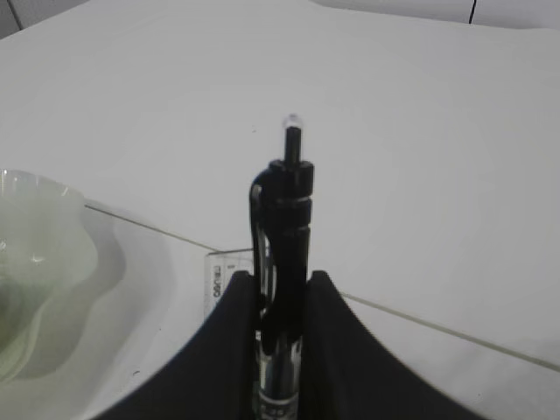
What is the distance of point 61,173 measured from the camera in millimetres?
439

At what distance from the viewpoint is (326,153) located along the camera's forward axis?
44.4cm

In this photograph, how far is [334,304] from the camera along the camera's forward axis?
0.096 m

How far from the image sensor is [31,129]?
0.507m

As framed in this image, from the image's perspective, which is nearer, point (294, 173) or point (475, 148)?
point (294, 173)

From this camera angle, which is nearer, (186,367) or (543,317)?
(186,367)

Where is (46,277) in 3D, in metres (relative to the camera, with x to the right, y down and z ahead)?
(-0.179, 0.064, 0.330)

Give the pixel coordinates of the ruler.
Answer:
[220,278]

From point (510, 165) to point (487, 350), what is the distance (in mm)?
208

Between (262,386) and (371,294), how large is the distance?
8.02 inches

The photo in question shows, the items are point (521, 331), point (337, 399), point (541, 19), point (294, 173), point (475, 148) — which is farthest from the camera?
point (541, 19)

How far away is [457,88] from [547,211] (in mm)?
220

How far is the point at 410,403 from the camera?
2.45 inches

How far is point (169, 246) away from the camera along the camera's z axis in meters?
0.357

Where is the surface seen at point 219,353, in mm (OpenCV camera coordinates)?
(-11, 29, 78)

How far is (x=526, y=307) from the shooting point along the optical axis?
29.6cm

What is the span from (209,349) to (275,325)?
0.038 metres

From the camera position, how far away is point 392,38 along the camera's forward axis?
25.93 inches
